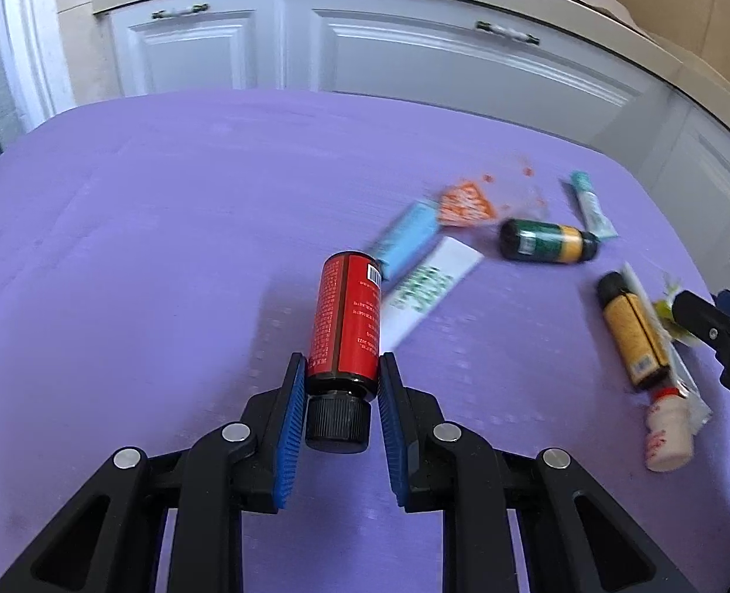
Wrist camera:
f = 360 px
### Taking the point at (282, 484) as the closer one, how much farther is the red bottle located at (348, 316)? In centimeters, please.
5

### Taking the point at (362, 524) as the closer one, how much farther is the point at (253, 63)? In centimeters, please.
43

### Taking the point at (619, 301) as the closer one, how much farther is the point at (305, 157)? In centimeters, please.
8

